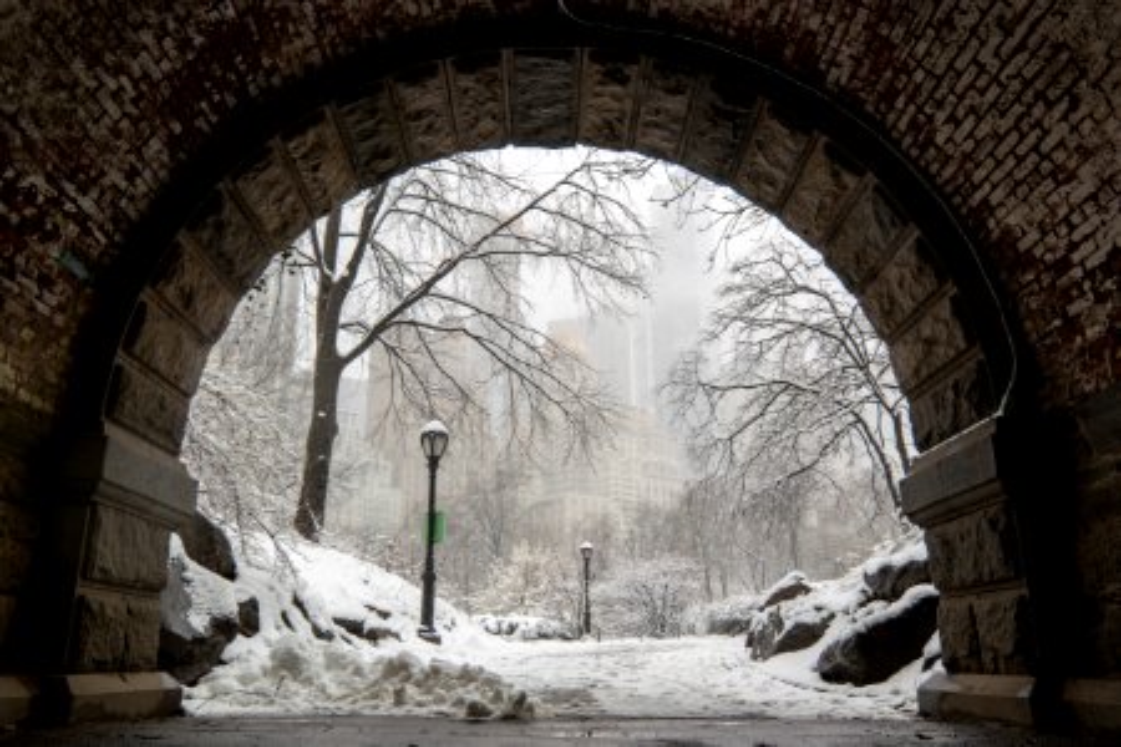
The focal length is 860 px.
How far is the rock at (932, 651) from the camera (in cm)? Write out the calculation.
Opposite edges: (936, 631), (927, 672)
Real span ≈ 33.6 cm
Span in pixels = √((936 - 927)² + (672 - 631)²) = 42 px
Distance from the camera = focal length · real span / span in pixels = 860 · 33.6 / 42 = 688.0 cm
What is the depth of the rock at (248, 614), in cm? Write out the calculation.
Opposite edges: (248, 597), (249, 637)
Real span ≈ 35.7 cm
Span in pixels = √((249 - 248)² + (637 - 597)²) = 40 px
Distance from the camera = focal length · real span / span in pixels = 860 · 35.7 / 40 = 767.6 cm
